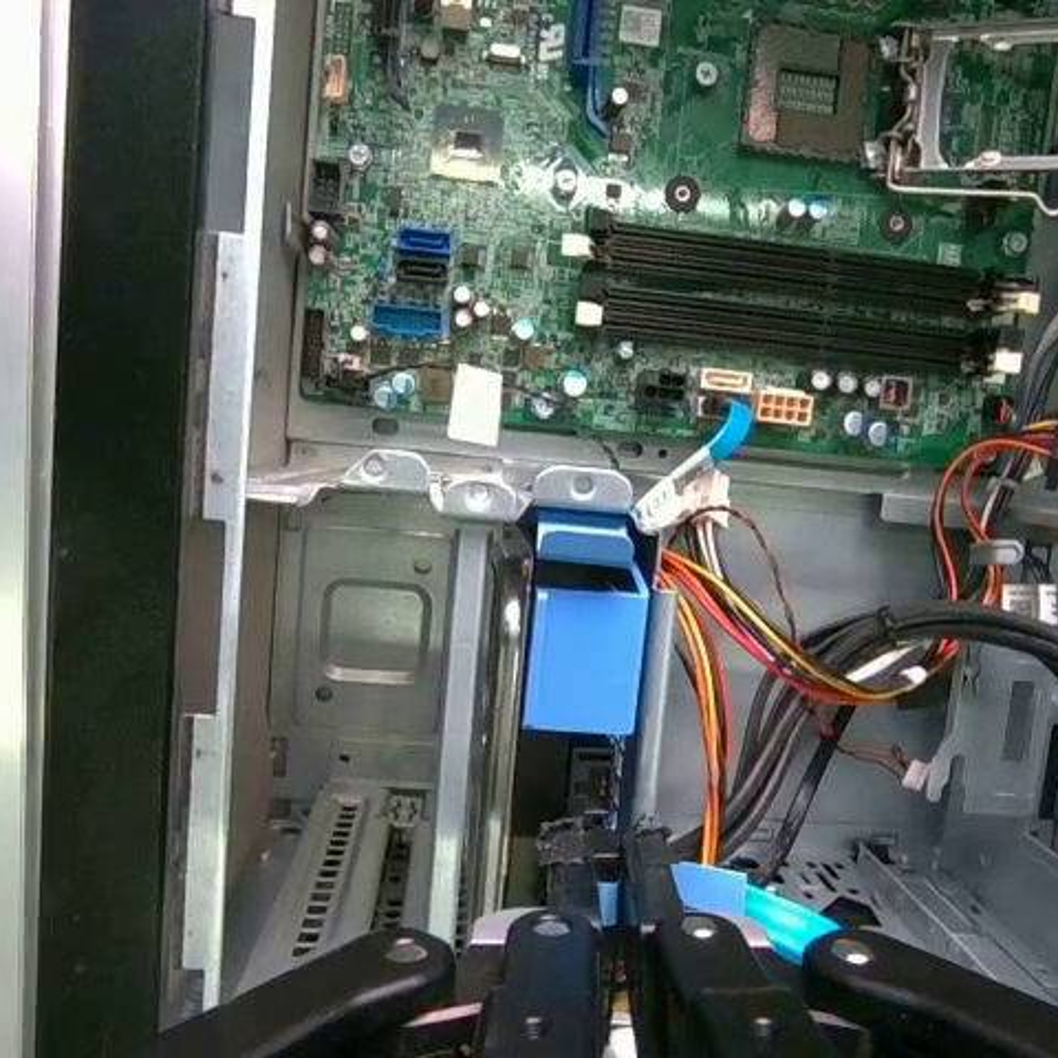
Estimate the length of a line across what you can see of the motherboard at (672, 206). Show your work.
Real size ~ 24.8 cm
Edges: (309, 178), (1030, 235)
Size in the image = sqrt((1030 - 309)**2 + (235 - 178)**2) = 723 px
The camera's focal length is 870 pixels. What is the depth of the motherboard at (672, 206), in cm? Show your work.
Distance from the camera = focal length * real size / size in the image = 870 * 24.8 / 723 = 29.8 cm
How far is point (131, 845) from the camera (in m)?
0.138
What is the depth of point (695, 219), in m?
0.295
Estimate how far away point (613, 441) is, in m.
0.307
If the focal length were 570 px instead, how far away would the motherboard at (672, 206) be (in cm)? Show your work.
Distance from the camera = focal length * real size / size in the image = 570 * 24.8 / 723 = 19.6 cm
